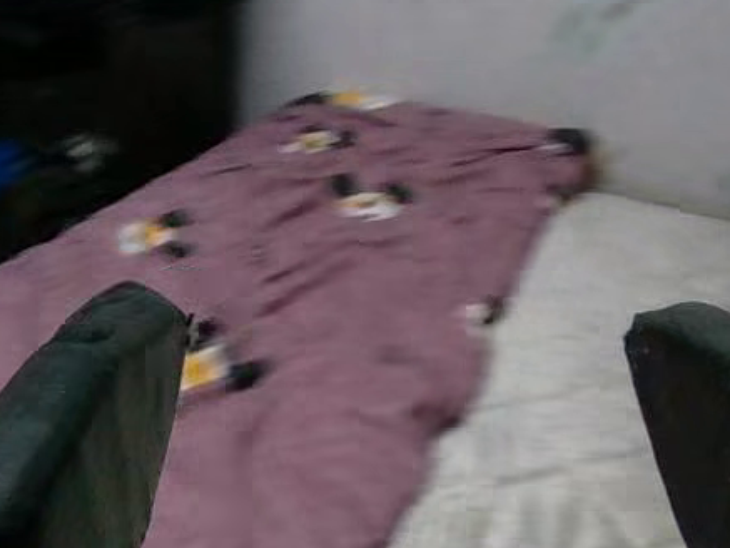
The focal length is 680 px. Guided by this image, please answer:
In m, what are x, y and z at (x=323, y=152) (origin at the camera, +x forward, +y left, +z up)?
(1.150, 0.071, 0.203)

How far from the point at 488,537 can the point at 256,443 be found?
0.682 feet

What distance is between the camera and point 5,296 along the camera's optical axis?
2.594 feet

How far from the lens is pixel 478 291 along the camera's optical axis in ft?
2.74

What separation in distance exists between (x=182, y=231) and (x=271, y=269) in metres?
0.16

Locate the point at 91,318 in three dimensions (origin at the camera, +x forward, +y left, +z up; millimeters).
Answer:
(82, 33, -5)

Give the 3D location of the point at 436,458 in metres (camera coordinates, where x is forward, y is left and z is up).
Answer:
(0.611, -0.065, -0.167)

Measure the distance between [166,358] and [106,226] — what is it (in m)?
0.91

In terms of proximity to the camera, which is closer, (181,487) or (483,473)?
(181,487)

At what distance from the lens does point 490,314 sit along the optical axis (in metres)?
0.81

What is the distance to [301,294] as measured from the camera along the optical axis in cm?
81.2

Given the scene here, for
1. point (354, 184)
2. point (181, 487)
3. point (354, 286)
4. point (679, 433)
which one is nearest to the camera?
point (679, 433)

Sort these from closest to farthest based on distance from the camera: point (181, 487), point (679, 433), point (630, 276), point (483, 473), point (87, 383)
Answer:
point (87, 383), point (679, 433), point (181, 487), point (483, 473), point (630, 276)

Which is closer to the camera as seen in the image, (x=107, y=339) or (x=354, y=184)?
(x=107, y=339)

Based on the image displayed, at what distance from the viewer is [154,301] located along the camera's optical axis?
9.3 centimetres

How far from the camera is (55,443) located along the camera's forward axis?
0.06 meters

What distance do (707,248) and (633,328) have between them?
1.04 metres

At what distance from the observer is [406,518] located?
549 millimetres

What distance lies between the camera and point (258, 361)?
69.3cm

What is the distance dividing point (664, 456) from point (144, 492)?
0.07 meters

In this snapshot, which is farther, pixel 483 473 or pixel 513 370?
pixel 513 370

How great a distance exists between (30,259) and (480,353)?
577 mm

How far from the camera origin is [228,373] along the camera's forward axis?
67.1 centimetres
